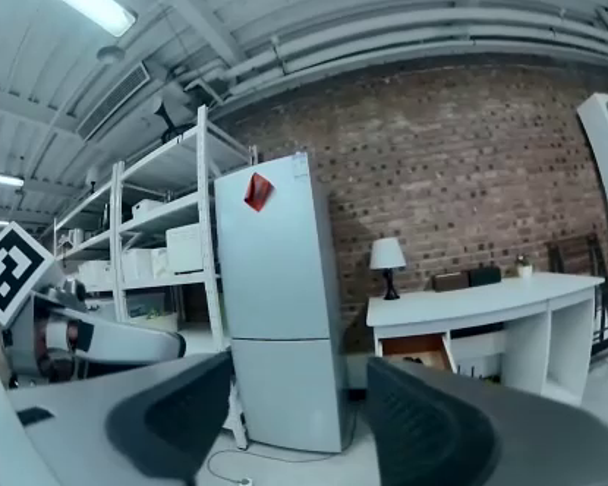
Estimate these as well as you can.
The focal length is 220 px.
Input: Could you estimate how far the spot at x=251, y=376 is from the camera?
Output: 1.00 m.
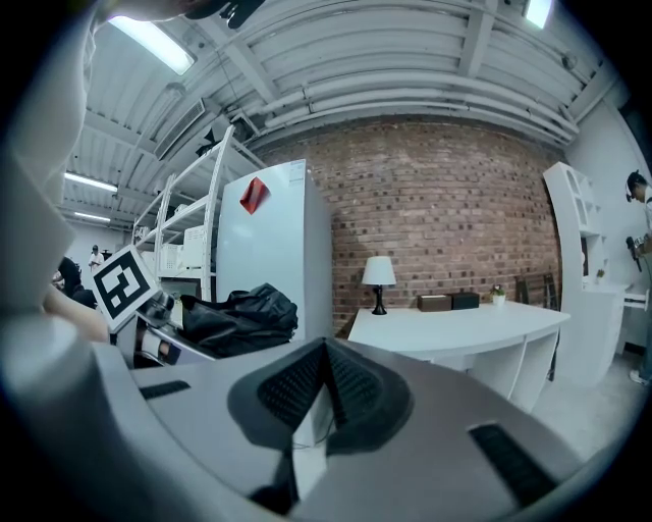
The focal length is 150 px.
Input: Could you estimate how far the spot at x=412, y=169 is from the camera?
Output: 1.06 m.
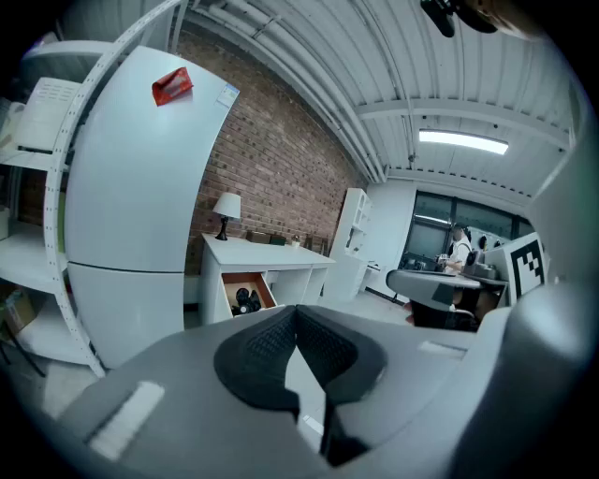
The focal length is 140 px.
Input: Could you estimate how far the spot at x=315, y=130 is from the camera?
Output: 1.62 m.
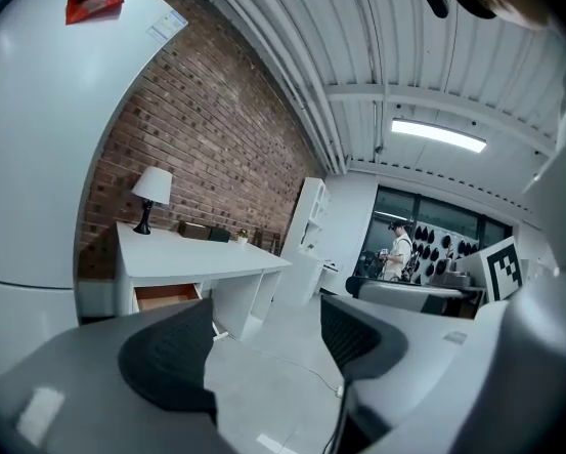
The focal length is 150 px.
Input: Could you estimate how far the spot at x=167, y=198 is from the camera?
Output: 0.71 m.
